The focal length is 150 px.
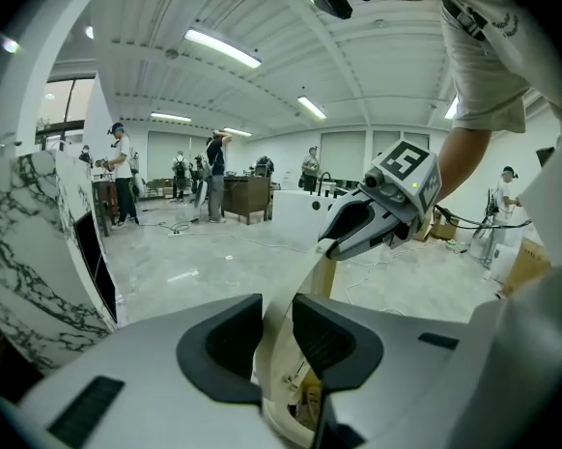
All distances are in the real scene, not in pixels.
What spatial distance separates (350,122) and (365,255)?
441.3 cm

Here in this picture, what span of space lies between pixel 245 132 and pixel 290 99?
2.278 meters

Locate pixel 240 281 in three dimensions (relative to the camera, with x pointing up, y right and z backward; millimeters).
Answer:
(-417, -291, -1008)

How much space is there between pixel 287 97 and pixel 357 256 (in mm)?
3885

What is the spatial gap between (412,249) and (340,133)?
4.327 metres

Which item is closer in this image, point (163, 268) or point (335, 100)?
point (163, 268)

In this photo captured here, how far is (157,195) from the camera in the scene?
13.326 ft

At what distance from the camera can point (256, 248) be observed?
1.544 m

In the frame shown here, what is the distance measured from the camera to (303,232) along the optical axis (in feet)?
6.101

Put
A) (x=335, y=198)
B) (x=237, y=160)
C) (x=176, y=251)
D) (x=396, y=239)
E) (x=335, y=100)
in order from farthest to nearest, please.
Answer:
1. (x=237, y=160)
2. (x=335, y=100)
3. (x=335, y=198)
4. (x=176, y=251)
5. (x=396, y=239)

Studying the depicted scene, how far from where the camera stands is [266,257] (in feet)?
4.567

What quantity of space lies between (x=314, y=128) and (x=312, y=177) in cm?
208.5

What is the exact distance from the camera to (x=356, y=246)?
0.176 metres

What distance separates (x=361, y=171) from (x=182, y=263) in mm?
5077

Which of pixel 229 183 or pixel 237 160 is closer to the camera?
pixel 229 183

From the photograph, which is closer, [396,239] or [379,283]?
[396,239]

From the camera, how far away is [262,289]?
3.139 feet

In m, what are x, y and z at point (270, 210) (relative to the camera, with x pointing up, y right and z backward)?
(0.259, -0.193, -2.770)

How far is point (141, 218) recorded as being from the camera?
2050 millimetres

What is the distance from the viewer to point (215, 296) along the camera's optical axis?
823 mm

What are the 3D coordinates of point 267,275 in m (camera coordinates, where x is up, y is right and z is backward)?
(-0.402, -0.101, -1.110)

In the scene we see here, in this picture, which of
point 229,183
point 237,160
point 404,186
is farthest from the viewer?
point 237,160

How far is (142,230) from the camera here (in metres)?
1.597
